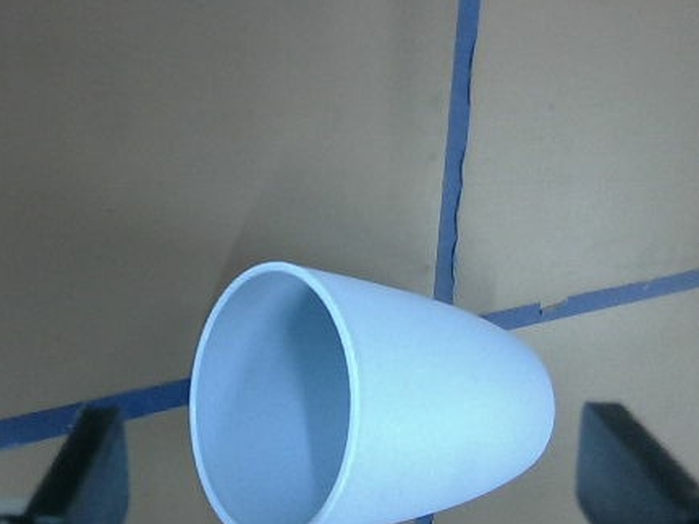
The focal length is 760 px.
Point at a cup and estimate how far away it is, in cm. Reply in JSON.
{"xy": [415, 421], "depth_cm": 18.1}
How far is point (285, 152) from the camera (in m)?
0.23
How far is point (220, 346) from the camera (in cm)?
21.8
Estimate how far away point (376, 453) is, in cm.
17.2
